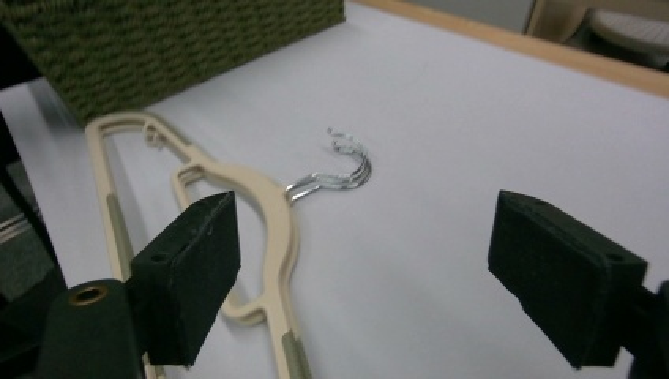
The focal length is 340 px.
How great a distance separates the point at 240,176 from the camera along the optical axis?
287mm

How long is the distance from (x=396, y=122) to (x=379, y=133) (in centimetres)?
2.4

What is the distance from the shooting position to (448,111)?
0.342m

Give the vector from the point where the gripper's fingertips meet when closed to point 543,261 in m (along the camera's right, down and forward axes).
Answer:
(0.040, 0.010, -0.033)

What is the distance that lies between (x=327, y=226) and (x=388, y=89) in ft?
0.641

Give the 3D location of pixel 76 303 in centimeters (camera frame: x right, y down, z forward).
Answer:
(-4.6, 2.0, 6.0)

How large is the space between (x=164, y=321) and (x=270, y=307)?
0.488 feet

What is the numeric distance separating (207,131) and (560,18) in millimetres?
1672

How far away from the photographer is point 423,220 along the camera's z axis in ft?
0.834

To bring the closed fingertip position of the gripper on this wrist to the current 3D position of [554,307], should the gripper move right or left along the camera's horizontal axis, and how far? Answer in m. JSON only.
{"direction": "right", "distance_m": 0.041}

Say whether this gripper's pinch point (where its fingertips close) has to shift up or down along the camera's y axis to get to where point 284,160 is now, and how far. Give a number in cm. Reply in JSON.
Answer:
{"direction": "up", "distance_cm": 3.2}

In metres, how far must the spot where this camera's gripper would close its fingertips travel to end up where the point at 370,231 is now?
0.141

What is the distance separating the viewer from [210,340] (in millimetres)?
204

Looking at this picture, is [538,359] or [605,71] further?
[605,71]

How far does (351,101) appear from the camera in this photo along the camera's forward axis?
0.366m

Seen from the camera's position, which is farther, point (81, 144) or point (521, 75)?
point (521, 75)

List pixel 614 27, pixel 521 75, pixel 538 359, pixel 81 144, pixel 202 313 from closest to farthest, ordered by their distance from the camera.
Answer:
pixel 202 313, pixel 538 359, pixel 81 144, pixel 521 75, pixel 614 27

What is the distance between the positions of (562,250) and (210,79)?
0.426 metres

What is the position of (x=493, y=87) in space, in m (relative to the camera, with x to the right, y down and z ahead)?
(0.170, -0.108, 0.364)

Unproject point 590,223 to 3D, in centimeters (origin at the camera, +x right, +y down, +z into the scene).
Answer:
(18.2, 2.4, 24.1)

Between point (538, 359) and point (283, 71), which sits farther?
point (283, 71)

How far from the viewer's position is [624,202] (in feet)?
0.821

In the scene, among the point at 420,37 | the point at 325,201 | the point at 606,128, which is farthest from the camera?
the point at 420,37

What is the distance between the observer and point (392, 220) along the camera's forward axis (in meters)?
0.256

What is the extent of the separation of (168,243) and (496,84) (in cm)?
38.4

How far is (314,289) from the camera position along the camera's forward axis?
0.730ft

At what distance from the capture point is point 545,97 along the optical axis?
1.137 feet
